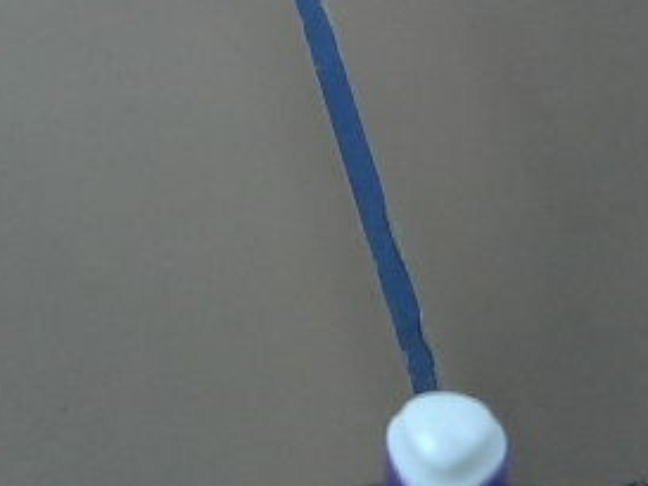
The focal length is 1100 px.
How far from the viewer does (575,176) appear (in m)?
0.372

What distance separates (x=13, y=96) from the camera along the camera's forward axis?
1.195ft

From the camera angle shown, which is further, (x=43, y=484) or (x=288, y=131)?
(x=288, y=131)

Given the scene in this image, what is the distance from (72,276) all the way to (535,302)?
0.149m

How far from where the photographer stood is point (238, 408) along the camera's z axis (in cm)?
34.6

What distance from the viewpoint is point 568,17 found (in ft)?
1.267

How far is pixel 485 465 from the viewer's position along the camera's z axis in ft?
0.435

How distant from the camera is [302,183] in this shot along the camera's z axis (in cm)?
36.4

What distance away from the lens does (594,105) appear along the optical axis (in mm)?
379

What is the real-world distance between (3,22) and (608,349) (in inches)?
9.00

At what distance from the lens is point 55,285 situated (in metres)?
0.351

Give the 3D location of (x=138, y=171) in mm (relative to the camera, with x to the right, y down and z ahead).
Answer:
(-61, -23, 361)

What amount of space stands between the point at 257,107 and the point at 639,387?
0.155m

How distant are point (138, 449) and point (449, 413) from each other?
0.728 ft

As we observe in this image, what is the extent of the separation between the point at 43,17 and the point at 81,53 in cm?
1.8

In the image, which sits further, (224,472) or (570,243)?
(570,243)

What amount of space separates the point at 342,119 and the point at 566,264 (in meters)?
0.089

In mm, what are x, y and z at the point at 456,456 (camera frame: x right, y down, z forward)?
(16, 25, 132)

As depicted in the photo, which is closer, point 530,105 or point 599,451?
point 599,451

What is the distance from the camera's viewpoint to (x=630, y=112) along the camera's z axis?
379 mm

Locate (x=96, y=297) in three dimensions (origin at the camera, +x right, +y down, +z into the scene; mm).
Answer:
(-72, 17, 351)
